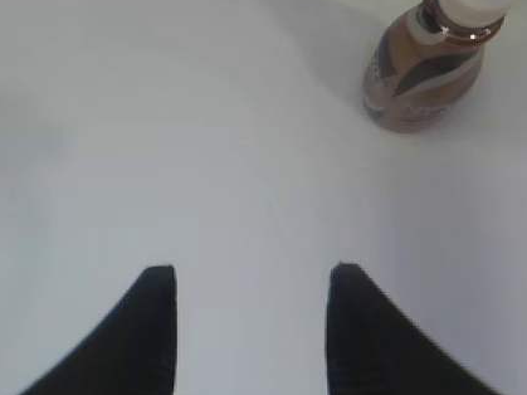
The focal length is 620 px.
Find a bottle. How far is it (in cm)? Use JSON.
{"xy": [424, 67], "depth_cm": 32.0}
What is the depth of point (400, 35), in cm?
33.1
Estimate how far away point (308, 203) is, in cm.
41.2
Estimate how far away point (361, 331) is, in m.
0.09
